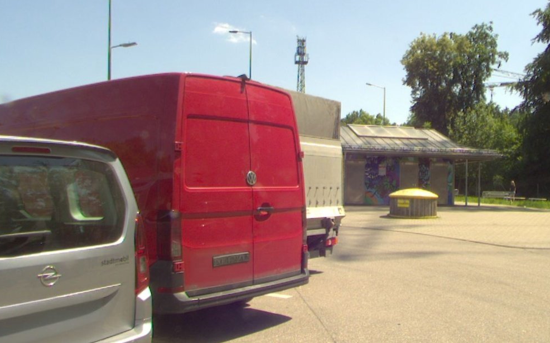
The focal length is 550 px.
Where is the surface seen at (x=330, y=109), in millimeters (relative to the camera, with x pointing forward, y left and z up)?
(9309, -952, 1024)

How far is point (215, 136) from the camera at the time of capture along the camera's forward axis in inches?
209

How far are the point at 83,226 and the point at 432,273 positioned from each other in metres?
6.61

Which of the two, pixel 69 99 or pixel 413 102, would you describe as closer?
pixel 69 99

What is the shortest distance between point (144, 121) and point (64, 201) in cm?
117

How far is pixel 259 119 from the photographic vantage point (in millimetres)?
5751

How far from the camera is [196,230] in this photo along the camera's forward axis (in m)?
5.11

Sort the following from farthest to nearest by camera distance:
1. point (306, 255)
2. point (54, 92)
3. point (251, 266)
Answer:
point (54, 92) → point (306, 255) → point (251, 266)

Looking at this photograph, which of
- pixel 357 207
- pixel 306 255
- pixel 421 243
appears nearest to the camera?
pixel 306 255

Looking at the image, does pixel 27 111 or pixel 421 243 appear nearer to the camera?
pixel 27 111

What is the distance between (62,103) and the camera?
645cm

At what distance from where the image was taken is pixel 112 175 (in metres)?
4.05

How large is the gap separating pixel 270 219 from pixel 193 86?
1.53 m

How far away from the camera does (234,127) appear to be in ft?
18.1

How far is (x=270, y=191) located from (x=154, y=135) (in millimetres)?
1277

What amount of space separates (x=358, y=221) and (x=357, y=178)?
9021mm

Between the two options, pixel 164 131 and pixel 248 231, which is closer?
pixel 164 131

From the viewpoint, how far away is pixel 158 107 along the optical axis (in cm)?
525

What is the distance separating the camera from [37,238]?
11.4ft

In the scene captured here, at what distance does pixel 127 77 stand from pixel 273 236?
2123 millimetres

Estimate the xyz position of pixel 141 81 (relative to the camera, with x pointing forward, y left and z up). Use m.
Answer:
(5.49, 1.27, 0.84)

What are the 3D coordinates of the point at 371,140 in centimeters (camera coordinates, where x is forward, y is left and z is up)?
(2928, -525, 164)

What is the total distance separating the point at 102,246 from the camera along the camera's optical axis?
12.4 feet
